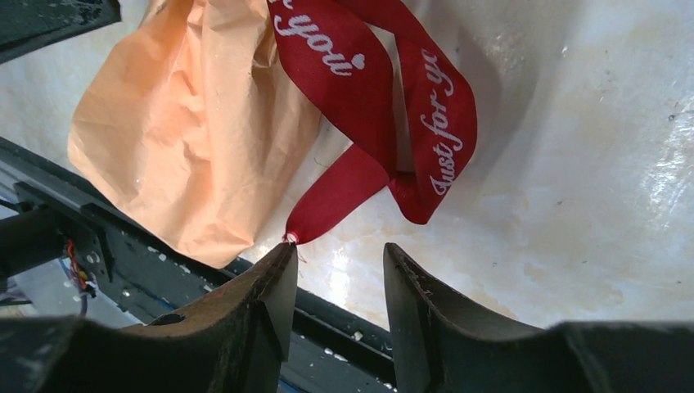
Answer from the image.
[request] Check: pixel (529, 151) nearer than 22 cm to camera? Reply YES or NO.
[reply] YES
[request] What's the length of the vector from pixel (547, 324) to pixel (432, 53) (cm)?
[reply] 12.7 cm
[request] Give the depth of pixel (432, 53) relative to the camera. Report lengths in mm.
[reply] 120 mm
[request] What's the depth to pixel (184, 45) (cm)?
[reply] 15.4 cm
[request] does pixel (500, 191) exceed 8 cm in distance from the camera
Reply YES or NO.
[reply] YES
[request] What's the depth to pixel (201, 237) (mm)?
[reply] 214 mm
